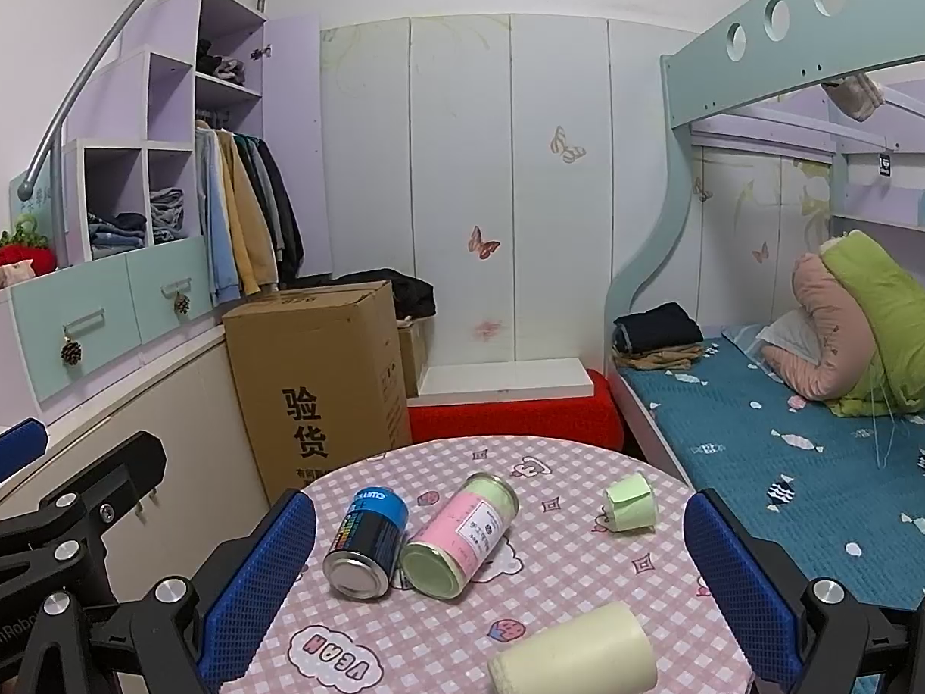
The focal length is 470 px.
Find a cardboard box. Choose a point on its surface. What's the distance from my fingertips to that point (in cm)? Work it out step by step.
Where the fingertips would meet: pixel (504, 490), depth ~ 12.9 cm
Cardboard box: pixel (412, 333), depth ~ 167.0 cm
Forward = object depth - fingertip depth = 167.0 - 12.9 = 154.1 cm
Right of the fingertips ~ -31.9 cm
Down from the fingertips ~ -13.8 cm
Distance = sqrt(forward**2 + right**2 + down**2) = sqrt(154.1**2 + (-31.9)**2 + (-13.8)**2) = 158.0 cm
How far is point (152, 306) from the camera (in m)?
0.971
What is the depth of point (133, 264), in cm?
88.5
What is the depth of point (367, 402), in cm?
124.6
